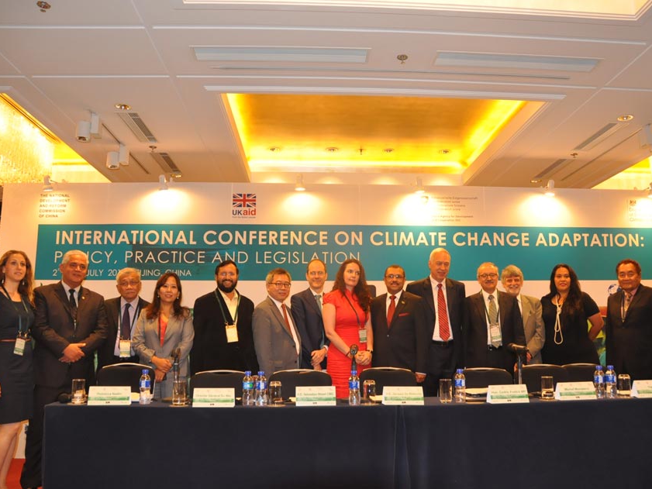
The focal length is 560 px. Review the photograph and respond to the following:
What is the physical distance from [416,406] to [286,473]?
25.9 inches

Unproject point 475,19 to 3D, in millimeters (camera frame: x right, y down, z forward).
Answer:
(1000, -1502, 3711)

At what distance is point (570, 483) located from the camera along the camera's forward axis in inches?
100.0

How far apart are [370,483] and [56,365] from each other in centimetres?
272

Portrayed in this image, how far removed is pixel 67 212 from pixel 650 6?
232 inches

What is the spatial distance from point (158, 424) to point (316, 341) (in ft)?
6.67

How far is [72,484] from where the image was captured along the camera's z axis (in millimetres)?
2483

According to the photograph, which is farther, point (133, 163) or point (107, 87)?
point (133, 163)

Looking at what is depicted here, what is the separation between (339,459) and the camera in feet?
8.21

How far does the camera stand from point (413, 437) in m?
2.54

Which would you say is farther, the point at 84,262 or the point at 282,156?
the point at 282,156

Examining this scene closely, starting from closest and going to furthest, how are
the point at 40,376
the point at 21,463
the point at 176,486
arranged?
the point at 176,486
the point at 40,376
the point at 21,463

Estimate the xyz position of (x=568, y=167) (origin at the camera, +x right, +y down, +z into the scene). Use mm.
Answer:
(2970, -940, 6773)

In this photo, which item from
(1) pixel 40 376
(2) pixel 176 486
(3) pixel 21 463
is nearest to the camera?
(2) pixel 176 486

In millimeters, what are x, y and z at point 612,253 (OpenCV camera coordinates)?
(3371, 109, 6509)

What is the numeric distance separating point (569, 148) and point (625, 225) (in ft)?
4.26

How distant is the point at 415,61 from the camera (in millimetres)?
4285

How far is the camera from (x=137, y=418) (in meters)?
2.55

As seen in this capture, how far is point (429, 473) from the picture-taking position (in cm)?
249

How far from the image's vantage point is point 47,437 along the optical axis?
2539 mm

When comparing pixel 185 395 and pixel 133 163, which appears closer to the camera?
pixel 185 395

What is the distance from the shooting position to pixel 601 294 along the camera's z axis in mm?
6412

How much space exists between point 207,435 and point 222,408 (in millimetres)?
129
